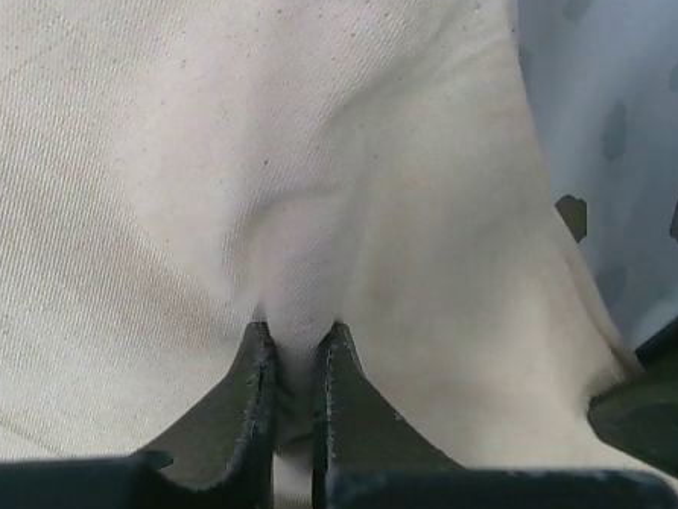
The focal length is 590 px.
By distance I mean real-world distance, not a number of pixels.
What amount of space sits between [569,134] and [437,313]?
0.206ft

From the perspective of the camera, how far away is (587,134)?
0.540ft

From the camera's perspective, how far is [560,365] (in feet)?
0.581

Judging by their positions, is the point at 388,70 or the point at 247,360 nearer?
the point at 247,360

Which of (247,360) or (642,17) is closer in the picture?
(247,360)

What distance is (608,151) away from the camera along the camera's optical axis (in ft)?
0.546

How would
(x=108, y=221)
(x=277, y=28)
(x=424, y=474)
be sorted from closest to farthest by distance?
(x=424, y=474), (x=277, y=28), (x=108, y=221)

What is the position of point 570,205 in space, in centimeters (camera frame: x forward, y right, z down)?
(17.1, 6.7, -1.4)

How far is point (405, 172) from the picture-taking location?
0.153 m

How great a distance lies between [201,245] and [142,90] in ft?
0.134

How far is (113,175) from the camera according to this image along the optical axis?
150mm

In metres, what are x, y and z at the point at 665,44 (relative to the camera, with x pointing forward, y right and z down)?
(0.157, 0.088, -0.057)

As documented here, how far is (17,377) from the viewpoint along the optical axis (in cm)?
16.4

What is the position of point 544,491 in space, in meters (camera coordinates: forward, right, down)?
(0.033, 0.011, 0.013)

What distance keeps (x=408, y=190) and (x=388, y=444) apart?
88 millimetres

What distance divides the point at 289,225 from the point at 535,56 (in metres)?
0.082

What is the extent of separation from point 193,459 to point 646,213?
0.498ft

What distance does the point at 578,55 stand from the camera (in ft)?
0.517

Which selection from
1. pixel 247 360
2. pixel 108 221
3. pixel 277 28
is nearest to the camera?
pixel 247 360

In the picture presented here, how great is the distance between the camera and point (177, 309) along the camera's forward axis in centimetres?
16.1

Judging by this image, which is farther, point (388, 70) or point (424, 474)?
point (388, 70)

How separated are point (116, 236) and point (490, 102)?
4.08 inches

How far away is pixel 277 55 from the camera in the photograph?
134 millimetres
